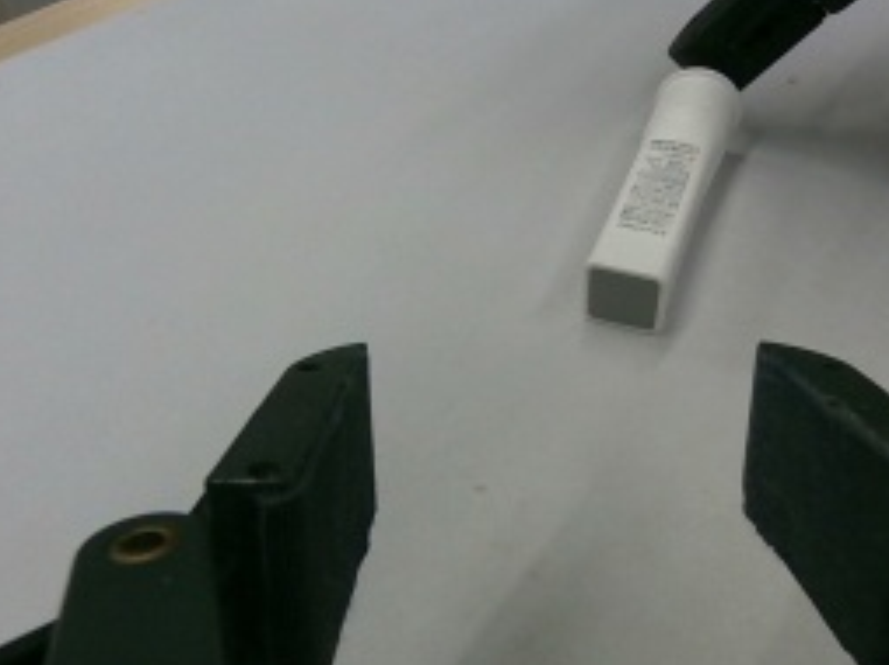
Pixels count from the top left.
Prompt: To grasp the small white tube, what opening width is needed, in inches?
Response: 0.8 inches

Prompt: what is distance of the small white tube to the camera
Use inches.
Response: 8.4 inches

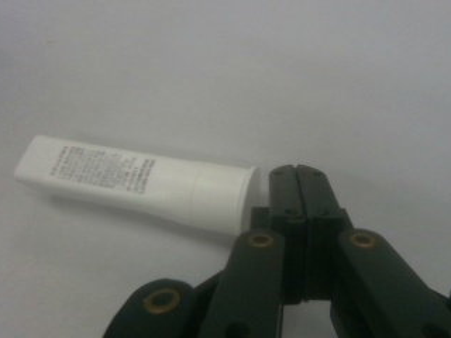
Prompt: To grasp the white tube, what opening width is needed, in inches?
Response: 0.8 inches

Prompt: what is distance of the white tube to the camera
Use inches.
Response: 4.0 inches

